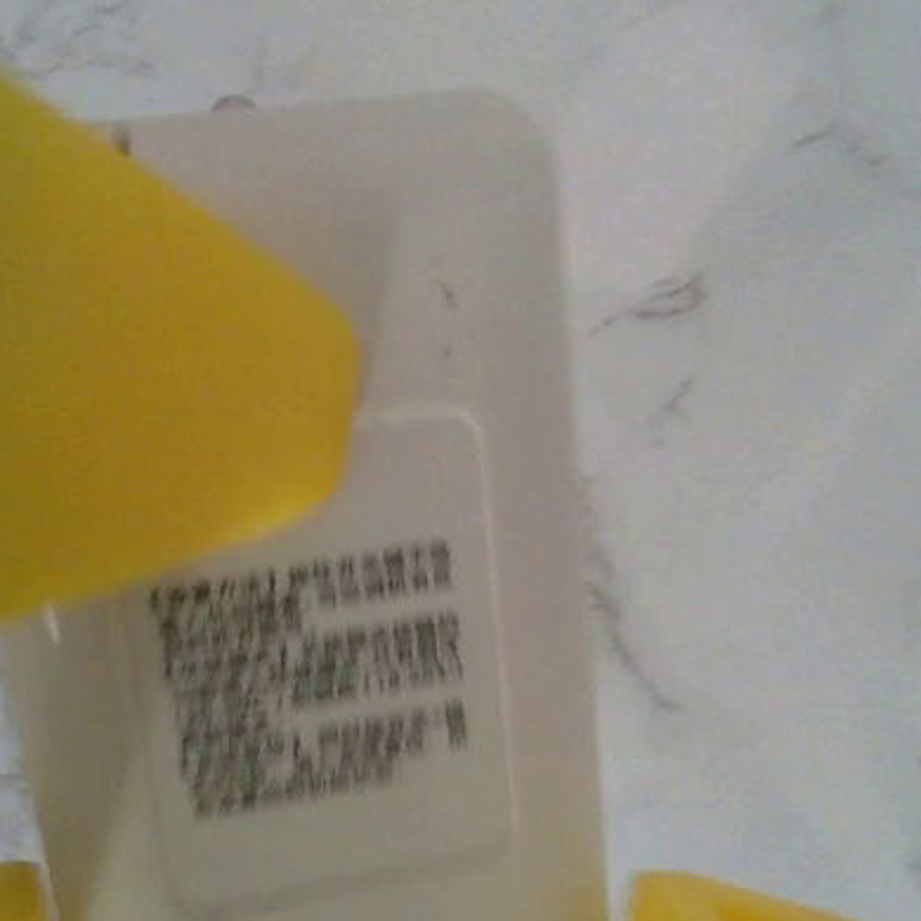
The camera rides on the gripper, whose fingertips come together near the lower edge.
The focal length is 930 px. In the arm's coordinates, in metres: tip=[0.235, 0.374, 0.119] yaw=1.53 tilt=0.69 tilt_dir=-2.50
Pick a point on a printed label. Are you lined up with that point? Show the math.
Printed label: pixel (319, 671)
Spot straight below the gripper: (338, 914)
Gap right in the image: about 0.007 m, after correcting for the viewing angle (in raw pixels, the point is left of the landing spot)
Gap up in the image: about 0.024 m
Image right, in the arm's axes = (cos(yaw), sin(yaw)) = (cos(1.53), sin(1.53)) = (0.041, 0.999)
Image up, in the arm's axes = (-sin(yaw), cos(yaw)) = (-0.999, 0.041)
Move = gap right * image right + gap up * image up = 0.007 * (0.041, 0.999) + 0.024 * (-0.999, 0.041) = (-0.024, 0.008) m
Target = tip + move = (0.235, 0.374) + (-0.024, 0.008) = (0.211, 0.382) m
Distance to move = sqrt((-0.024)^2 + 0.008^2) = 0.025 m
Lined up (within 0.02 m)? 0.025 >= 0.02, so no
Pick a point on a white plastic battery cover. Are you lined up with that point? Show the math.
White plastic battery cover: pixel (310, 749)
Spot straight below the gripper: (338, 914)
Gap right in the image: about 0.005 m, after correcting for the viewing angle (in raw pixels, the point is left of the landing spot)
Gap up in the image: about 0.018 m
Image right, in the arm's axes = (cos(yaw), sin(yaw)) = (cos(1.53), sin(1.53)) = (0.041, 0.999)
Image up, in the arm's axes = (-sin(yaw), cos(yaw)) = (-0.999, 0.041)
Move = gap right * image right + gap up * image up = 0.005 * (0.041, 0.999) + 0.018 * (-0.999, 0.041) = (-0.018, 0.006) m
Target = tip + move = (0.235, 0.374) + (-0.018, 0.006) = (0.217, 0.380) m
Distance to move = sqrt((-0.018)^2 + 0.006^2) = 0.019 m
Lined up (within 0.02 m)? 0.019 < 0.02, so yes
